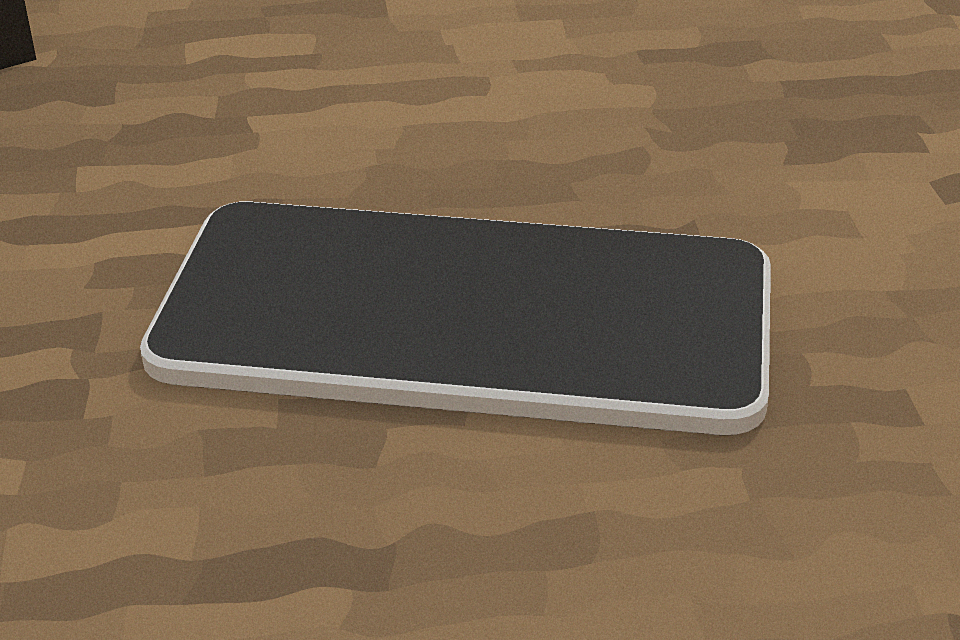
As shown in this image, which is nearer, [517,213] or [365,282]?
[365,282]

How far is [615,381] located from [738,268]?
60mm

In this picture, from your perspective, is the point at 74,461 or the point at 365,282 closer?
the point at 74,461

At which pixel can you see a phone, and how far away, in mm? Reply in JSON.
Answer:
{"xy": [471, 317], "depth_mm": 412}

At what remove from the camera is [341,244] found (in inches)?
17.28

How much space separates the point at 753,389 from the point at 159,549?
14.7cm

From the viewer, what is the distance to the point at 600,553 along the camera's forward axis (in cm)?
35.5

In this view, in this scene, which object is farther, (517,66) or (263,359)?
(517,66)

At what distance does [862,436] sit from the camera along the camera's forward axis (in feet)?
1.264

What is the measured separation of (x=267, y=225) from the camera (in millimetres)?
447

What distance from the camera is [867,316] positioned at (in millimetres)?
424

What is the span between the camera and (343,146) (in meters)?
0.497

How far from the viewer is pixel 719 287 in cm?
42.1

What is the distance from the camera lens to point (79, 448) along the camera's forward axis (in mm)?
385

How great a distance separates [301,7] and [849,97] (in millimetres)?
199

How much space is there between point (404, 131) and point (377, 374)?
0.133 m

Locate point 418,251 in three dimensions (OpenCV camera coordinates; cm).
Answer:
(-1.7, -1.9, 43.6)

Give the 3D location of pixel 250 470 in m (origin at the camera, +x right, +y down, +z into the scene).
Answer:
(-0.055, 0.036, 0.378)
